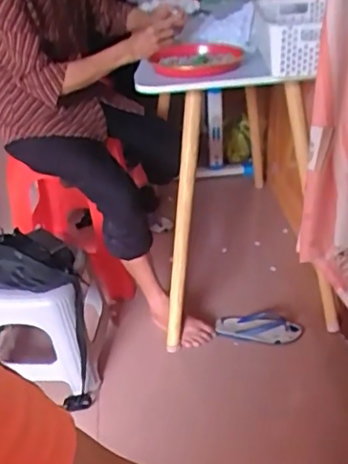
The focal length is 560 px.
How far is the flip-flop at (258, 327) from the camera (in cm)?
159.2
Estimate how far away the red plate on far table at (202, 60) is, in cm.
123.3
